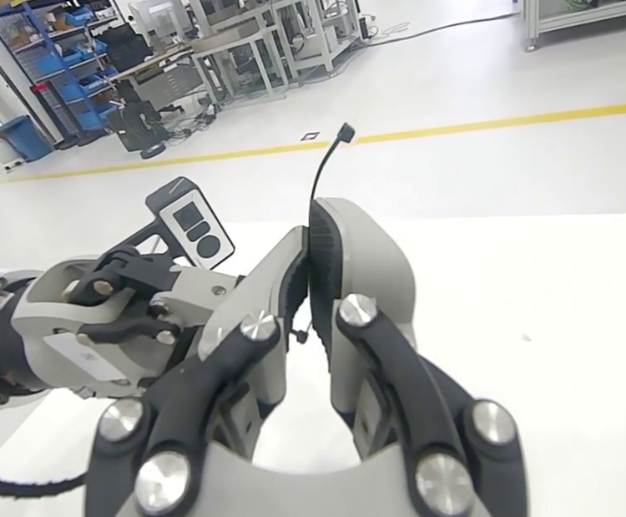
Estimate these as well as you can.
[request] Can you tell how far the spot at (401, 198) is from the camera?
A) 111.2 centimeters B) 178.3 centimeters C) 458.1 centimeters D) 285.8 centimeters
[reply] B)
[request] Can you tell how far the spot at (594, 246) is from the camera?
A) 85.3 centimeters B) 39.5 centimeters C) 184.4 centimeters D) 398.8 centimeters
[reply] B)
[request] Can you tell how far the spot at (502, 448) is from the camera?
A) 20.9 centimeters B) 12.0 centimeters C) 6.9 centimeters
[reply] C)
